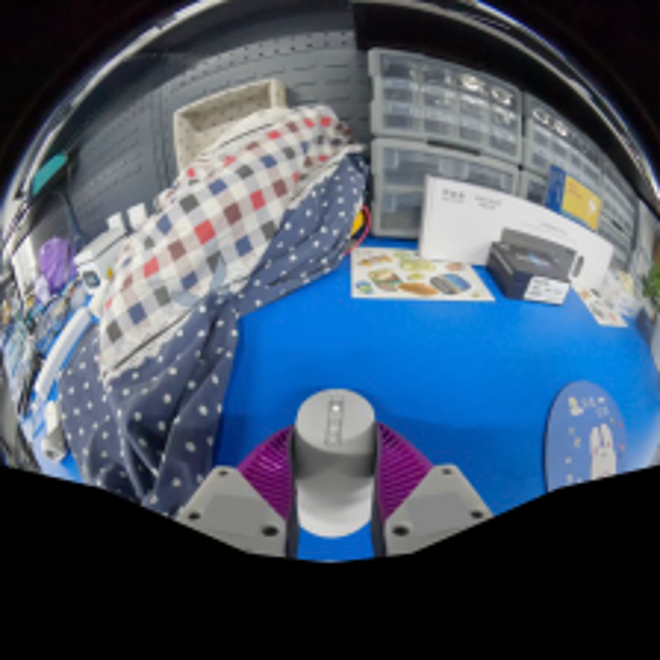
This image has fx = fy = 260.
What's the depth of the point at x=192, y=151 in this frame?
439 millimeters
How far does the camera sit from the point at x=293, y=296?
338 millimeters
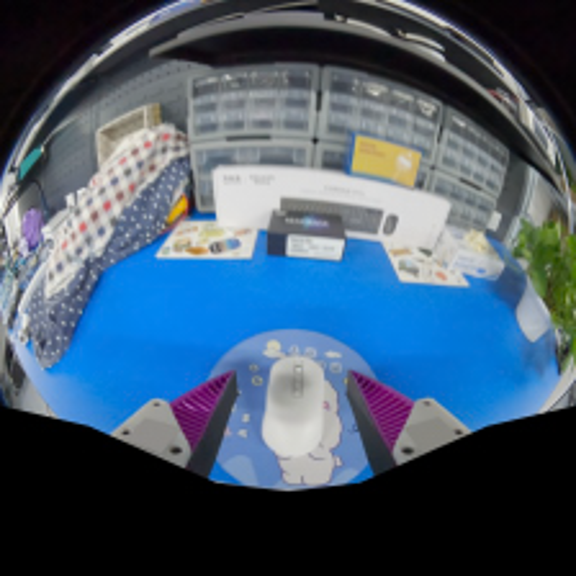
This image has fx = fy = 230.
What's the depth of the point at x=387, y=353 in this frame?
283 millimeters
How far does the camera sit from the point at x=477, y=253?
383 millimeters
